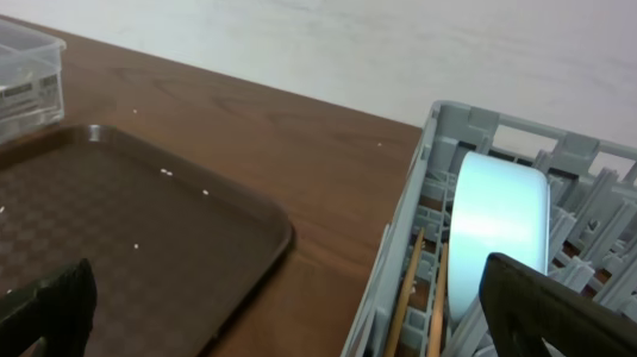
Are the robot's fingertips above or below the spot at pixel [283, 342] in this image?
Above
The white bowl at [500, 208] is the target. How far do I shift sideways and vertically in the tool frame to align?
Right: 12.6 cm, down: 5.5 cm
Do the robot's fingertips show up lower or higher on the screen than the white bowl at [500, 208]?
Lower
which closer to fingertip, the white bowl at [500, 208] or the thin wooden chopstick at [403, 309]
Nearer: the white bowl
